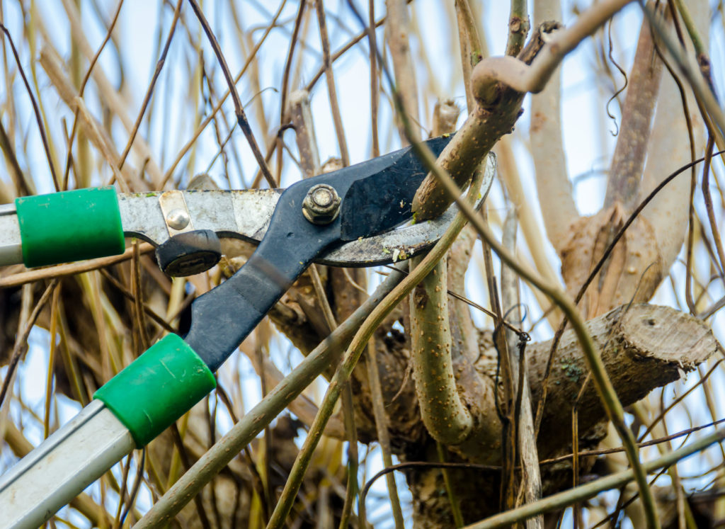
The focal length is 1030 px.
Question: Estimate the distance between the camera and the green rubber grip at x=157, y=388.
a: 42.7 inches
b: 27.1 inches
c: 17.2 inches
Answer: c

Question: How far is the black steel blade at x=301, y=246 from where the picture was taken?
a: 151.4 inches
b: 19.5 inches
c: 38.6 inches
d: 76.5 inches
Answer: b

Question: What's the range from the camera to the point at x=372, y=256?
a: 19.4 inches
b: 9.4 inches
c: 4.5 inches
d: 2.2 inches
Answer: a

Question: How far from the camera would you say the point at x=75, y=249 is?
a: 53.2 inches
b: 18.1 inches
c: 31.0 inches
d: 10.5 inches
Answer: b

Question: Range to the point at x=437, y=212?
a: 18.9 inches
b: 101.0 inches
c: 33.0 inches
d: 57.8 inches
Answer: a

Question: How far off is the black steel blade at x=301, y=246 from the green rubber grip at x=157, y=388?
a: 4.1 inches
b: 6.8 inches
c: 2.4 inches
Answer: a

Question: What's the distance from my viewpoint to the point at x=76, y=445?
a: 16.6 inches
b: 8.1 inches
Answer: a

